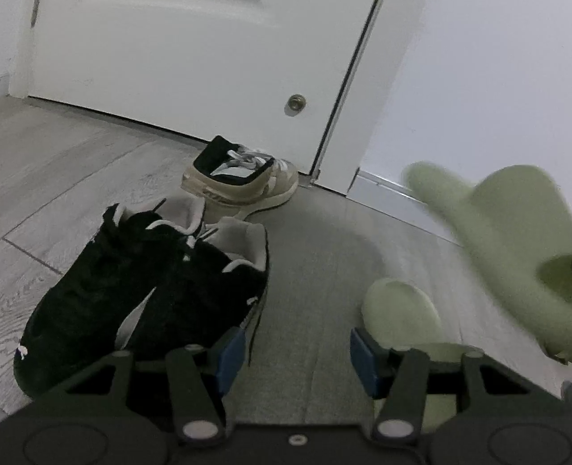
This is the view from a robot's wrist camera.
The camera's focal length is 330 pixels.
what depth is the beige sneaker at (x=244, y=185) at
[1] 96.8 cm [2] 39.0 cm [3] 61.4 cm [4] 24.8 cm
[2] 39.0 cm
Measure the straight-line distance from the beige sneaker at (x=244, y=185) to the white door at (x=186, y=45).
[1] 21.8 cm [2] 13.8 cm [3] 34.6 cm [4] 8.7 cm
[3] 34.6 cm
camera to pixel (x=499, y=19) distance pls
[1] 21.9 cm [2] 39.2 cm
[2] 39.2 cm
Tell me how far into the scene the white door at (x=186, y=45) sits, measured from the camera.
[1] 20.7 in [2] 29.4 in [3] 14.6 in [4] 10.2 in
[1] 20.7 in
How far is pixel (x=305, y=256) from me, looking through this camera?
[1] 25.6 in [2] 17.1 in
[2] 17.1 in
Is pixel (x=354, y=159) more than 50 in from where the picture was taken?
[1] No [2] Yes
[1] No
